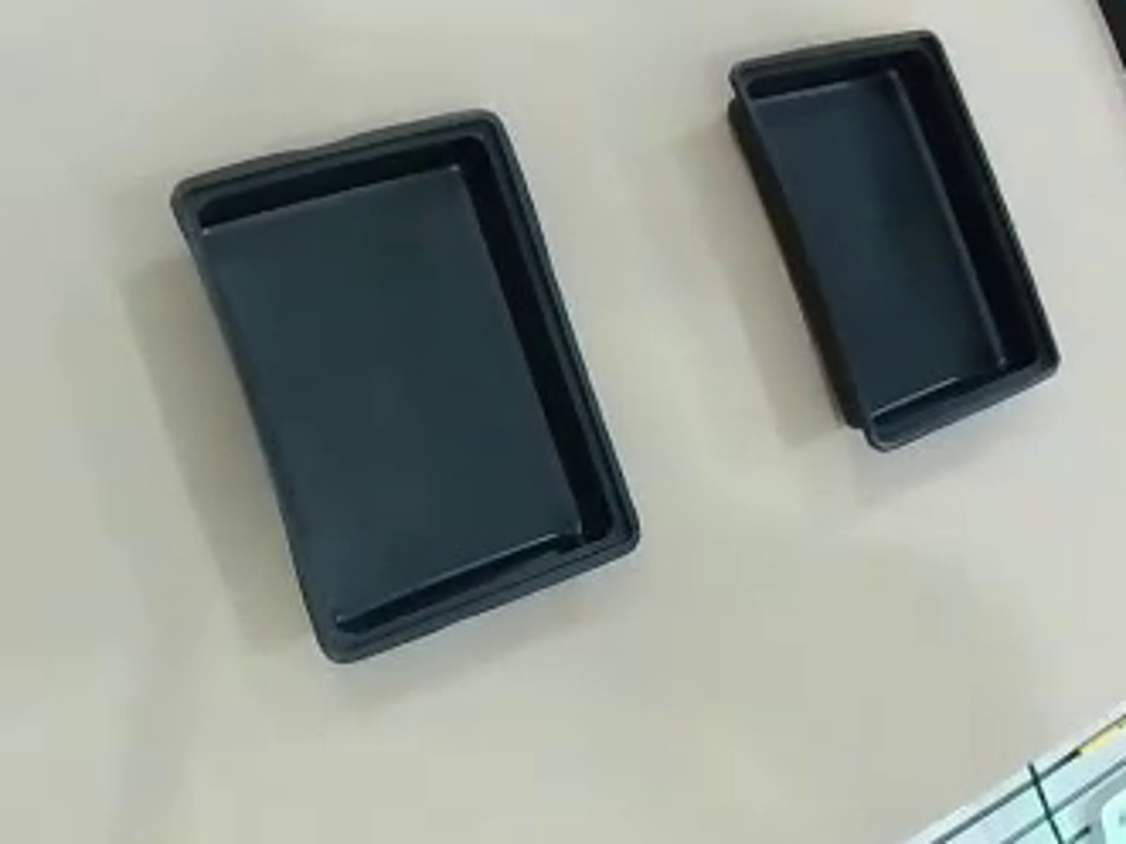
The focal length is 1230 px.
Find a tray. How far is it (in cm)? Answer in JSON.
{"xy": [379, 284], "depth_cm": 48.2}
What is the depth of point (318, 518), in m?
0.472
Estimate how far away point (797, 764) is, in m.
0.562
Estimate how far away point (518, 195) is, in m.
0.477
